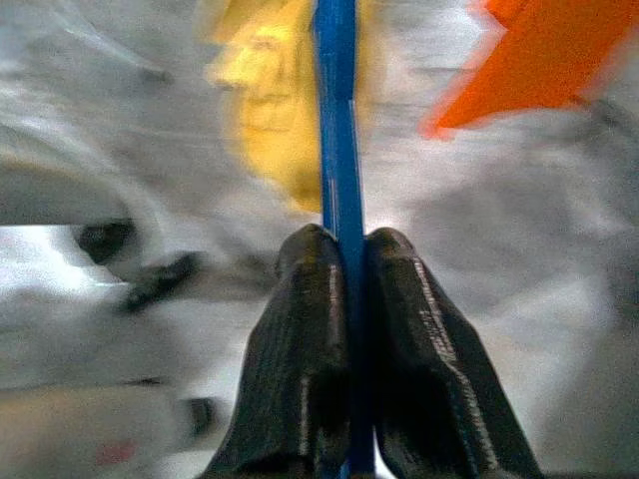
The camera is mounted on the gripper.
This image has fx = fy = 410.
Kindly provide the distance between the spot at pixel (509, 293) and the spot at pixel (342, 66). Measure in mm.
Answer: Approx. 857 mm
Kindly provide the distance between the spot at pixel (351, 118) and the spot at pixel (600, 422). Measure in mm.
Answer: Approx. 975 mm
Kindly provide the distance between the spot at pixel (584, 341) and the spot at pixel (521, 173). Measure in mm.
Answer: Approx. 389 mm
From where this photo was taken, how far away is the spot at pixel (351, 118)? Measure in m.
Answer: Approx. 0.106 m
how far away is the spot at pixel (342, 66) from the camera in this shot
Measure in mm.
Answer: Approx. 109 mm
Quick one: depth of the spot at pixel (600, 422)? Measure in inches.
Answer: Approx. 31.6 in
